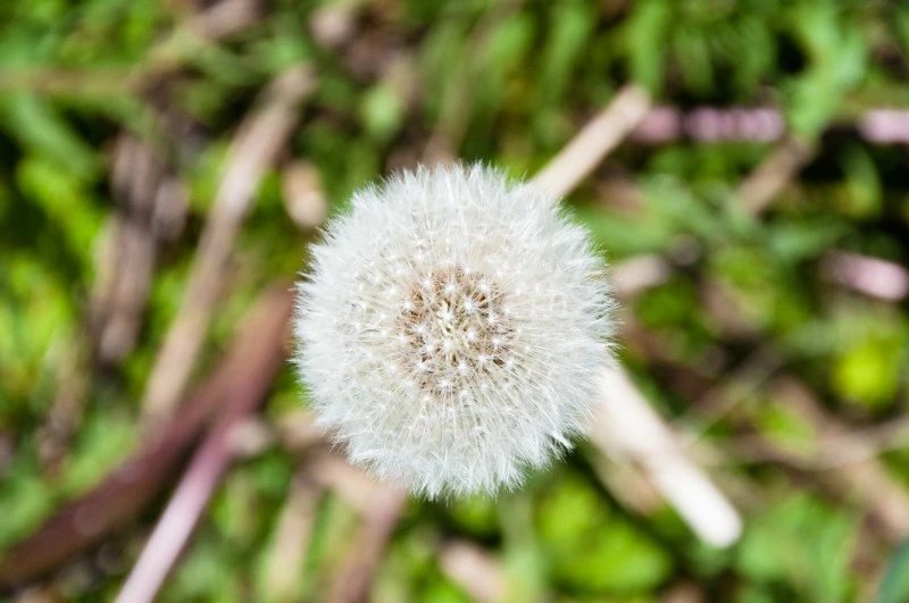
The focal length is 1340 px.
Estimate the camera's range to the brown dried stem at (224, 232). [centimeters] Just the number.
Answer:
26
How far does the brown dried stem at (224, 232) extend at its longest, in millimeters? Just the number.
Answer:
75
